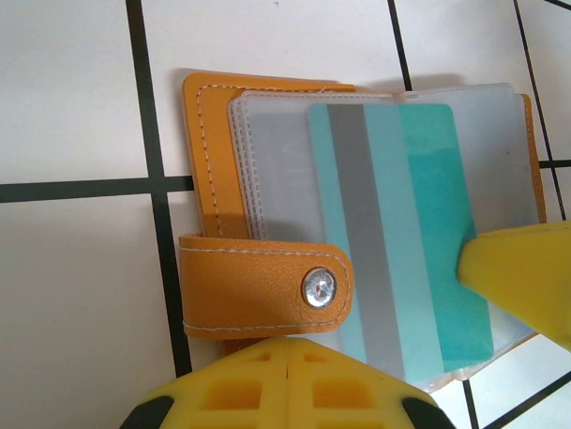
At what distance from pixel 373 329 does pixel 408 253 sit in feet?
0.084

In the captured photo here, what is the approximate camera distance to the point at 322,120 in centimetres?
10.9

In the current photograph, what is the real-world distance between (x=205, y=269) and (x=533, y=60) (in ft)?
0.704

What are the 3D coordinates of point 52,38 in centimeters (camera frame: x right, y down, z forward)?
(-5.4, -4.1, 8.5)

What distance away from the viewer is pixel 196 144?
0.095 m

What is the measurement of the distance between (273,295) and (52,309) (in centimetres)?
4.7

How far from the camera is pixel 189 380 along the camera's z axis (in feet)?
0.228

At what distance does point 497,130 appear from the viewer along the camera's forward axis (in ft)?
0.465

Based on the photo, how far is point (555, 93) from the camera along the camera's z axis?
8.16 inches

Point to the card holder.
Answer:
(209, 172)

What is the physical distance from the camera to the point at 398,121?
118 millimetres

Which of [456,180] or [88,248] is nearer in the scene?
[88,248]

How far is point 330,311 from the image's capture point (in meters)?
0.089

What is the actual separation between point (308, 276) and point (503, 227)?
0.091 m

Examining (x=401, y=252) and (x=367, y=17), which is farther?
(x=367, y=17)

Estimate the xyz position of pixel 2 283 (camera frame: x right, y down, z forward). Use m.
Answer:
(-0.057, 0.014, 0.073)

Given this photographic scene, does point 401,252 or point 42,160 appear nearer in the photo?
point 42,160

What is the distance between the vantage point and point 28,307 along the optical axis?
7.5 cm
